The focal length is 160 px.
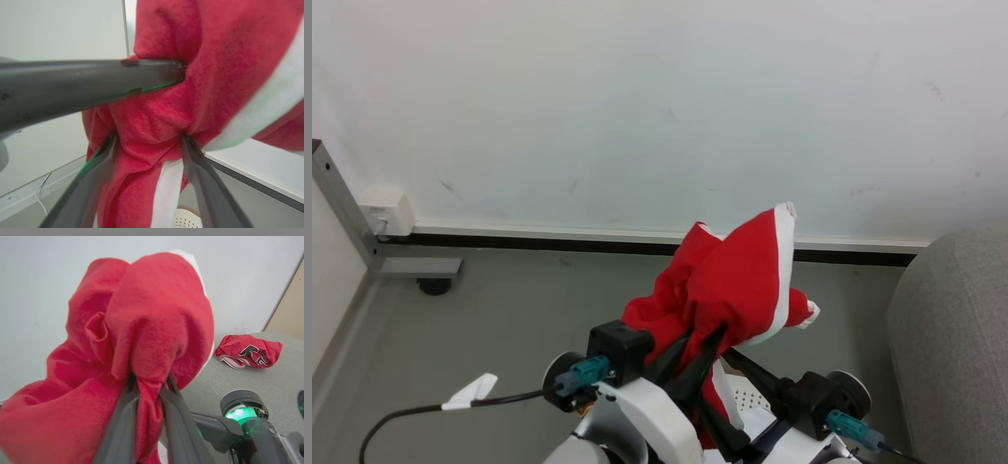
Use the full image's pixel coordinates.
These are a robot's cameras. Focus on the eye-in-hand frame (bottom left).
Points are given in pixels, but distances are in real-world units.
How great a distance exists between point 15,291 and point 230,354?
72.6cm

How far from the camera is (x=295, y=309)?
134.2cm

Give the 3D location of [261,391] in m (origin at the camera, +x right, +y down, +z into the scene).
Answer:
(0.332, 0.127, 0.478)

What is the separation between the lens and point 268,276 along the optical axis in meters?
1.16

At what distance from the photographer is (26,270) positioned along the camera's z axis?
46.7cm

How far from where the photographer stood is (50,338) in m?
0.60

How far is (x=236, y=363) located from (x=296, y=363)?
0.32 metres

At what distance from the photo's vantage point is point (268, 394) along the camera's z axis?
471mm

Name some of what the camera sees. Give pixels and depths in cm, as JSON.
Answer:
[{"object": "grey seat", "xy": [279, 379], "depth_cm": 53.4}]

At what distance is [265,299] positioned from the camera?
4.301ft

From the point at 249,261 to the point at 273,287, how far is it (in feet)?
1.64

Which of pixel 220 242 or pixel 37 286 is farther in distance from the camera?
pixel 220 242

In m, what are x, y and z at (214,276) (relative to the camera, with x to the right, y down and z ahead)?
(0.338, -0.397, 0.885)

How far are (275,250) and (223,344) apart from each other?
37.45 inches

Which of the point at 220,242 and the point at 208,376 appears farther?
the point at 220,242

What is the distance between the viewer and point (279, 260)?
1.14m

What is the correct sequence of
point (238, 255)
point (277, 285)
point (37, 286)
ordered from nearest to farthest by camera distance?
point (37, 286), point (238, 255), point (277, 285)

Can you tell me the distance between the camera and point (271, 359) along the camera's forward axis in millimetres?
516
